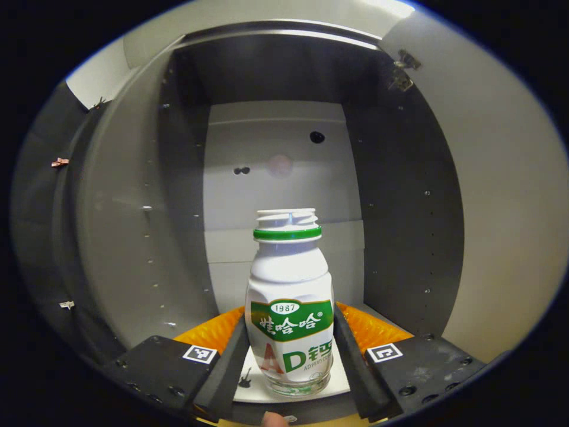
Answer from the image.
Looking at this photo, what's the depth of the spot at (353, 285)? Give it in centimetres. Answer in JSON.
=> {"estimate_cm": 39.9}
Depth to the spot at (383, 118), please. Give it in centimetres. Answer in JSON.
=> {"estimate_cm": 27.5}
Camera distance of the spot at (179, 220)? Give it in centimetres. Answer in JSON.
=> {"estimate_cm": 26.2}
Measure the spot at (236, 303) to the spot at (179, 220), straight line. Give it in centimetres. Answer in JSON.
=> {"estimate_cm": 24.5}
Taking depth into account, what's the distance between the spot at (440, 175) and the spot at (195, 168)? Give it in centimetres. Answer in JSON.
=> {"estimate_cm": 40.9}
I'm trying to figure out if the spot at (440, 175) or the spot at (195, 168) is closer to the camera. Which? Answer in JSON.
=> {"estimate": "spot at (440, 175)"}
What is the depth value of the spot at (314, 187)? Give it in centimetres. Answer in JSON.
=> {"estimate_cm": 41.4}
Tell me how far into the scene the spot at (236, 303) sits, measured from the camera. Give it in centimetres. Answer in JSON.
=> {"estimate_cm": 36.7}
